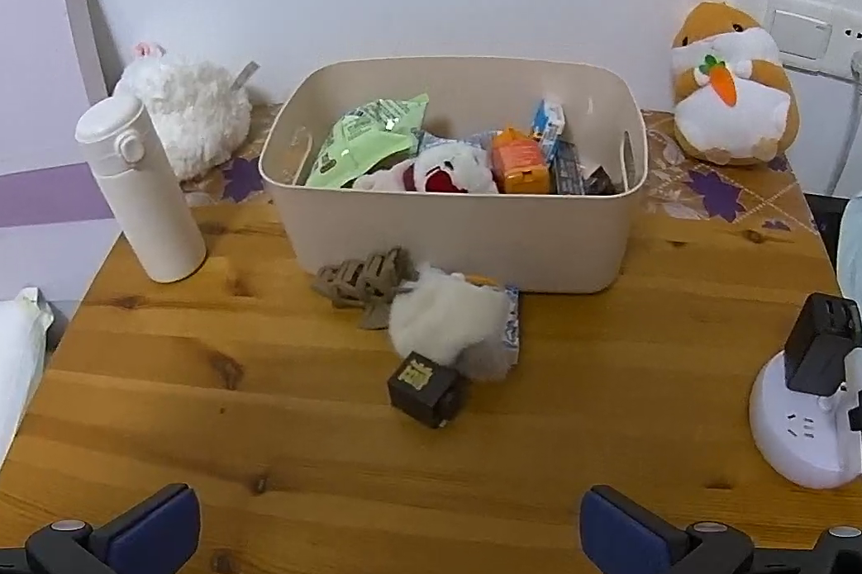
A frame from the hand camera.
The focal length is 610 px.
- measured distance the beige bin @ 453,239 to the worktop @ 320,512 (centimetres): 21.3
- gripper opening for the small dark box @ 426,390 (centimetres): 5.4
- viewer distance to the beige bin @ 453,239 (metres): 0.433
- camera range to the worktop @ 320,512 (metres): 0.405
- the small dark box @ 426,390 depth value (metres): 0.412
